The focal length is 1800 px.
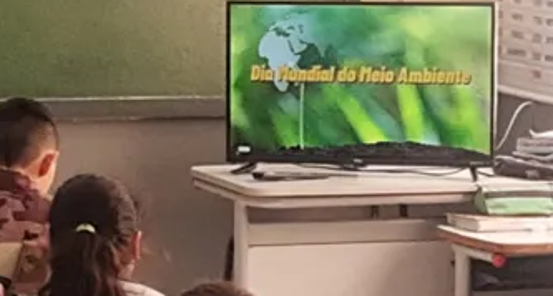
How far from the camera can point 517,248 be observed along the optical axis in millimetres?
4630

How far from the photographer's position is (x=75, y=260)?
3159mm

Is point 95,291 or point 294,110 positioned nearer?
point 95,291

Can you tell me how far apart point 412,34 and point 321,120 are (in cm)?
37

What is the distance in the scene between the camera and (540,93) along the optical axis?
229 inches

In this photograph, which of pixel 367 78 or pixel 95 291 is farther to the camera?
pixel 367 78

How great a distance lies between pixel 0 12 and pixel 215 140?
0.85m

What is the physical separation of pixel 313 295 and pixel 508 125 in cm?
119

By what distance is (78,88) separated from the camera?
19.7ft

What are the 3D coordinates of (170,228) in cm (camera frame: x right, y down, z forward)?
(-37, 28, 616)

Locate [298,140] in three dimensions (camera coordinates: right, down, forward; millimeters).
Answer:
(64, -22, 5290)

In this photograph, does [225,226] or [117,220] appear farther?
[225,226]

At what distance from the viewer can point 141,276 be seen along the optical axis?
20.2 feet

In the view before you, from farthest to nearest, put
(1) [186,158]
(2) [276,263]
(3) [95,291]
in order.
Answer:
(1) [186,158]
(2) [276,263]
(3) [95,291]

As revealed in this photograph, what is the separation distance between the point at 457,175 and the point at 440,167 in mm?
57

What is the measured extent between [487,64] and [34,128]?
61.1 inches

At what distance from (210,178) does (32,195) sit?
1.23 m

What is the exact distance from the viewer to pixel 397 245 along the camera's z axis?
5.28m

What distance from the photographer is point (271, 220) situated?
209 inches

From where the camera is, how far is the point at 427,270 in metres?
5.30

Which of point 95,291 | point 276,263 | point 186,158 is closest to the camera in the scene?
point 95,291

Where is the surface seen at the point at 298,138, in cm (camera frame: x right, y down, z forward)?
(6, -3, 529)

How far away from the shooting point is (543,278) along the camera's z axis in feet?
16.4
